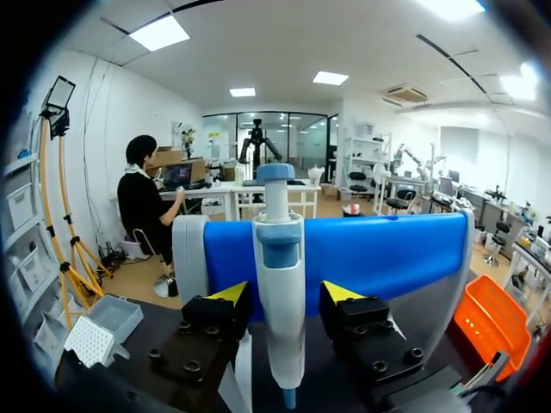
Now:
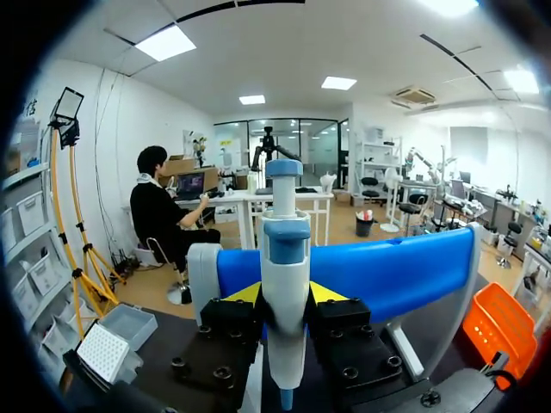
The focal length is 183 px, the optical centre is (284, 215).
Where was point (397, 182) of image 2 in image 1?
[385, 178]
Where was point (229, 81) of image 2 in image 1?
[220, 72]
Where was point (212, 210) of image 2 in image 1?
[199, 202]
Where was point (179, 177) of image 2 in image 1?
[167, 168]
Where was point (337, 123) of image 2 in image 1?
[327, 118]
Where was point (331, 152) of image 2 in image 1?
[320, 147]
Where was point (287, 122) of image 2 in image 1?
[277, 115]
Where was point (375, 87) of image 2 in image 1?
[367, 83]
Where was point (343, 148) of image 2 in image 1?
[331, 143]
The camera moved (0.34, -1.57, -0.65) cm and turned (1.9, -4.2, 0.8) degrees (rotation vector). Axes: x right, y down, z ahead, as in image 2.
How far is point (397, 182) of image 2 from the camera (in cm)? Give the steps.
Same point in image 1: (385, 178)
Lens distortion: too large to triangulate
Depth by eye ≈ 240.0 cm
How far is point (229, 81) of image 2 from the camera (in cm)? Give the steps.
Same point in image 1: (220, 72)
Lens distortion: too large to triangulate
Depth by eye ≈ 266.1 cm
